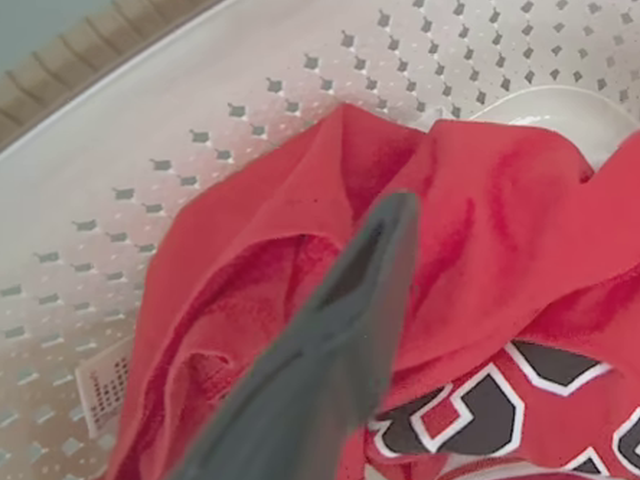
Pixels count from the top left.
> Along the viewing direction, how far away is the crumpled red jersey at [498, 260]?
~19.8 centimetres
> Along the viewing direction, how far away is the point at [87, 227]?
~21.7 centimetres
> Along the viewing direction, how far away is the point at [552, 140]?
~20.7 centimetres
